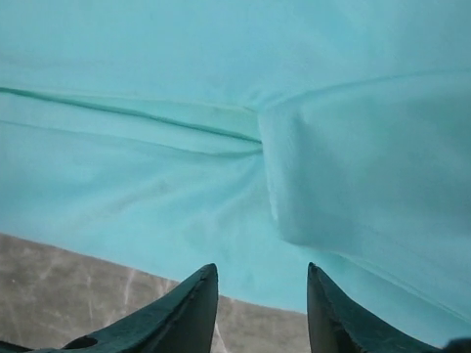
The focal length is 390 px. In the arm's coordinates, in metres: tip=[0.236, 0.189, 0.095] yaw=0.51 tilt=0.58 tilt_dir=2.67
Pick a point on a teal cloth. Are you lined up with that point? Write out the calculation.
Teal cloth: at (382, 139)
Spot straight below the gripper: (305, 220)
Offset right in the picture ≈ 0.035 m
Offset up in the picture ≈ 0.044 m
Picture right, in the arm's axes = (cos(yaw), sin(yaw)) = (cos(0.51), sin(0.51)) = (0.873, 0.488)
Picture up, in the arm's axes = (-sin(yaw), cos(yaw)) = (-0.488, 0.873)
Move = offset right × picture right + offset up × picture up = 0.035 × (0.873, 0.488) + 0.044 × (-0.488, 0.873) = (0.009, 0.055) m
New position = tip + move = (0.236, 0.189) + (0.009, 0.055) = (0.245, 0.244) m
Distance to move = √(0.009² + 0.055²) = 0.056 m
Lined up (within 0.02 m)? 0.056 ≥ 0.02, so no
